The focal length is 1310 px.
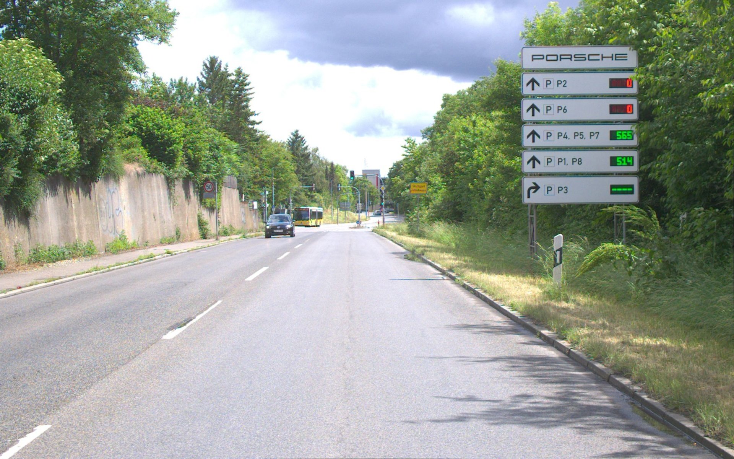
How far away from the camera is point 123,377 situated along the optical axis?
11.8 m

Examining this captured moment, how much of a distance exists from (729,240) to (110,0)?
28901 mm

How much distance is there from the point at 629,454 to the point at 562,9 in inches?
1360

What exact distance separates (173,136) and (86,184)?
21240 millimetres

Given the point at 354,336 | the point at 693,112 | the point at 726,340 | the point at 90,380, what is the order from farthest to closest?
the point at 693,112 → the point at 354,336 → the point at 726,340 → the point at 90,380

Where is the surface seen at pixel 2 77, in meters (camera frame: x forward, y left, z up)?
(26.78, 7.41, 2.99)

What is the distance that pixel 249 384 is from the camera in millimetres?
11409

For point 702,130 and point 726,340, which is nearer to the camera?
point 726,340

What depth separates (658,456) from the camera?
815cm

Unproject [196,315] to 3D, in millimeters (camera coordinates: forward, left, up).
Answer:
(18487, 2375, -1274)

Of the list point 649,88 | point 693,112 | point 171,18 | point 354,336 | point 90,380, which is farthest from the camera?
point 171,18

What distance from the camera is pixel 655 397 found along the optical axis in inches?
406

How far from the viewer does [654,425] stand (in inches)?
375

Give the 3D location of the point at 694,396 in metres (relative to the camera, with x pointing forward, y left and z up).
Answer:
(9.61, -2.42, -1.25)

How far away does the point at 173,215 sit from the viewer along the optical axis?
60.5m

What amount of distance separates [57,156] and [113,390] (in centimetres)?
2391

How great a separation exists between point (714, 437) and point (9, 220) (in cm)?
2647

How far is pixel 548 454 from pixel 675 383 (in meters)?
2.44

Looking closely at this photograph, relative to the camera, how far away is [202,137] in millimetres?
69716

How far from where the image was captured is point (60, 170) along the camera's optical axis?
37791 mm

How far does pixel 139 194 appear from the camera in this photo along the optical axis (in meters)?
51.6

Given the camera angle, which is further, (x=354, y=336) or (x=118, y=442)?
(x=354, y=336)

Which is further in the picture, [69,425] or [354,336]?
[354,336]
